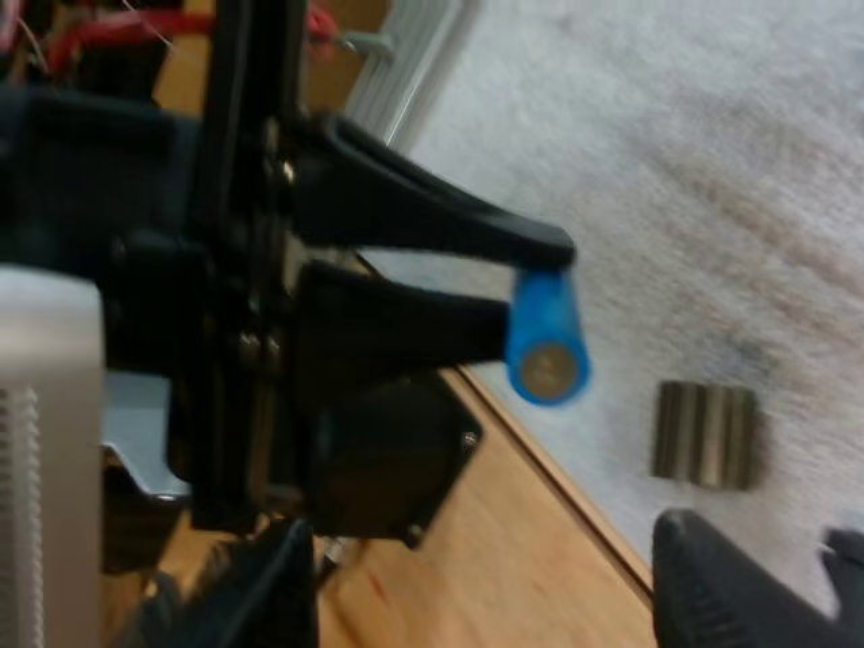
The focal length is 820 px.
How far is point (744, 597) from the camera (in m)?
0.081
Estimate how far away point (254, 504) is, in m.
0.236
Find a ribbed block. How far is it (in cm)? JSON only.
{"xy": [702, 432], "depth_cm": 33.0}
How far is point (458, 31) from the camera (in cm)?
56.9
